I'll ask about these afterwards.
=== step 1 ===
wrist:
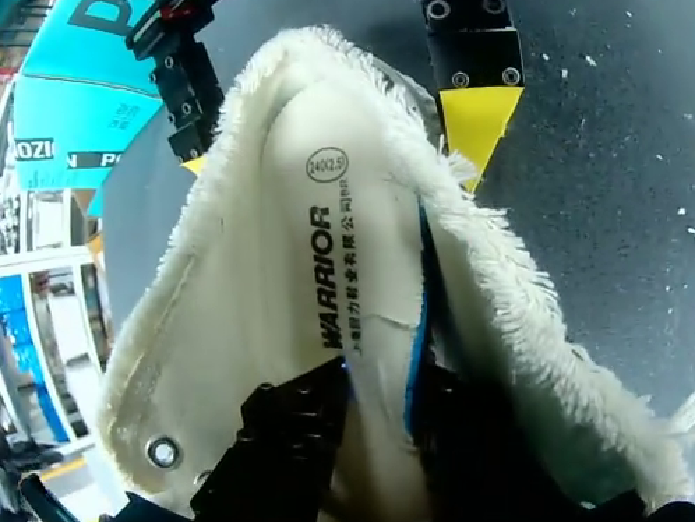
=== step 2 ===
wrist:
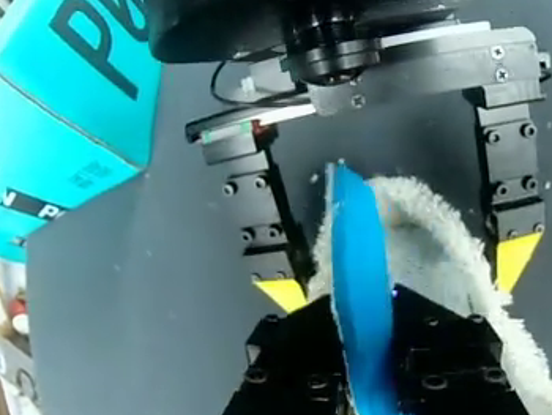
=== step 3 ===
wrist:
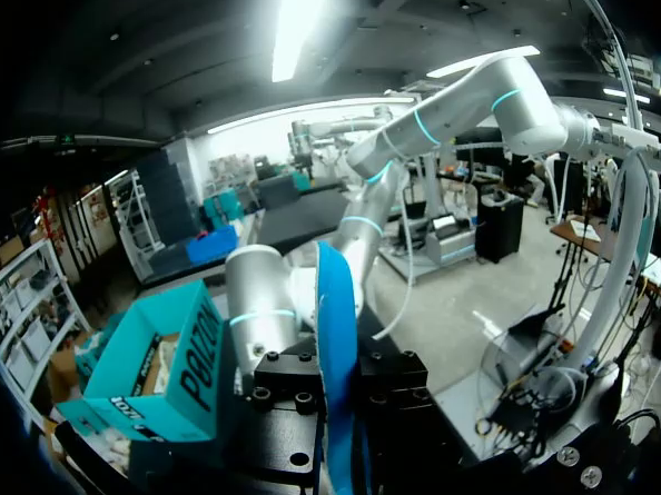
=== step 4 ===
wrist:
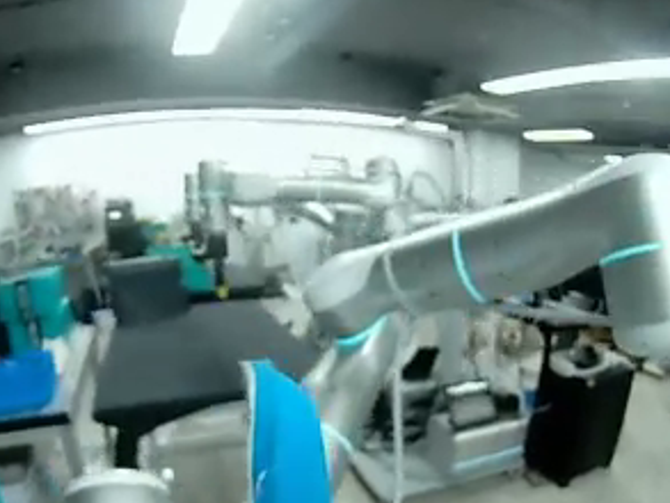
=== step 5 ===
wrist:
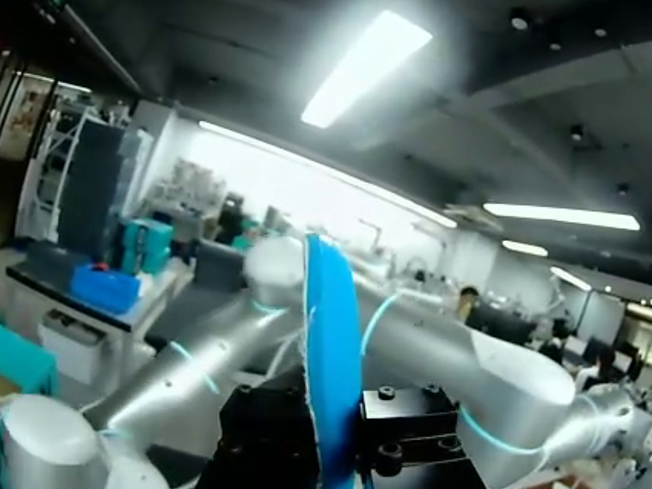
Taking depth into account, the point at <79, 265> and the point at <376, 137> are 456.7 centimeters apart.
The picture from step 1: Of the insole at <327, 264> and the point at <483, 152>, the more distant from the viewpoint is the insole at <327, 264>.
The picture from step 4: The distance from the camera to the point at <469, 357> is 219.7 centimeters.
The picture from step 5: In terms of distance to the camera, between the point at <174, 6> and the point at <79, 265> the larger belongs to the point at <174, 6>.
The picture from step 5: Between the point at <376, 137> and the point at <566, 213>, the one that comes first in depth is the point at <566, 213>.
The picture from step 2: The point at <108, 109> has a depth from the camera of 22.2 centimeters.
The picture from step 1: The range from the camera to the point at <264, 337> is 10.8 centimeters.
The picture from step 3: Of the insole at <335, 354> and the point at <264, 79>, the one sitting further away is the point at <264, 79>.
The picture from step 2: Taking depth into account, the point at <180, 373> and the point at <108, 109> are 18.7 centimeters apart.
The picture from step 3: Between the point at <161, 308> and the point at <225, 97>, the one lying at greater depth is the point at <225, 97>.
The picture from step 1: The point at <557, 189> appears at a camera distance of 7.9 centimeters.
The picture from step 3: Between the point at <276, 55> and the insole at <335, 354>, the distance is 305.3 centimeters.
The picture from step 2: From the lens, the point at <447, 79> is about 8.3 centimeters away.
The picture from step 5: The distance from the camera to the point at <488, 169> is 496.9 centimeters.
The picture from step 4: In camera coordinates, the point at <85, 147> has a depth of 601.5 centimeters.
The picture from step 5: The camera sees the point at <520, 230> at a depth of 590.0 centimeters.
